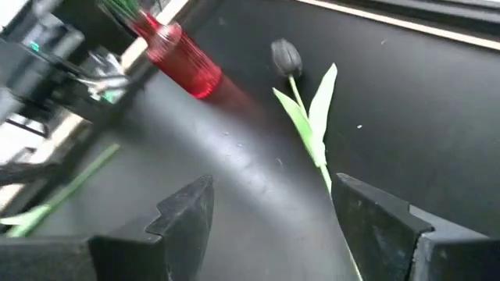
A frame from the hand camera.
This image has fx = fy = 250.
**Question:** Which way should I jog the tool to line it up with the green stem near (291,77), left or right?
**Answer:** right

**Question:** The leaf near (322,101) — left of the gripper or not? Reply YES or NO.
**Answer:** NO

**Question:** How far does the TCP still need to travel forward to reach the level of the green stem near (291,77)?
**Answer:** around 205 mm

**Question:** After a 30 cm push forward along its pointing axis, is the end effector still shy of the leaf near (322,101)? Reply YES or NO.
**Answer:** NO

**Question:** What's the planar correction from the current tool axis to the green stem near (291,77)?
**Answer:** 29 mm right, 21 mm up

